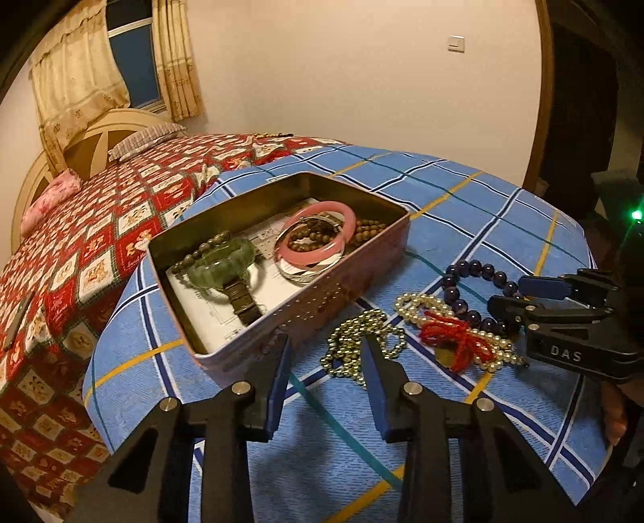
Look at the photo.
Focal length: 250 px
Of the two, the point at <263, 68> and the point at <448, 213>, the one nearest the camera is the point at <448, 213>.
The point at <454, 287> has a depth from the camera of 17.6 centimeters.
The point at <272, 301> has a depth from the camera of 18.9 centimeters.
Measured from the camera, the closer of the point at <354, 489> and the point at <346, 161> is the point at <354, 489>.
